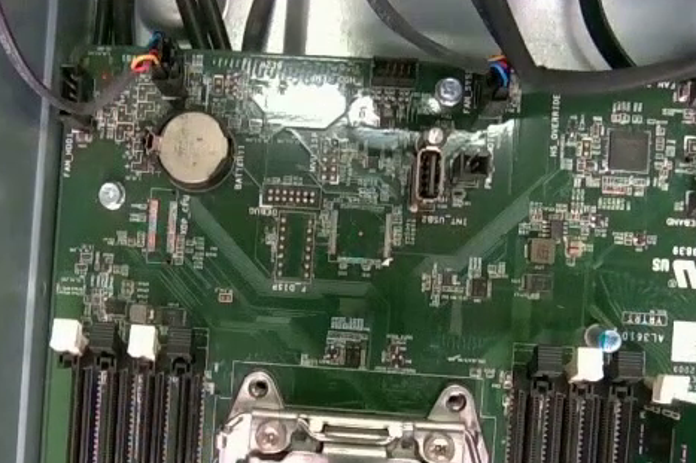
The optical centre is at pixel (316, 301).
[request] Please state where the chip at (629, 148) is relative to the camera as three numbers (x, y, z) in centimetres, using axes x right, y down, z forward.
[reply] (8.9, -4.3, 16.6)
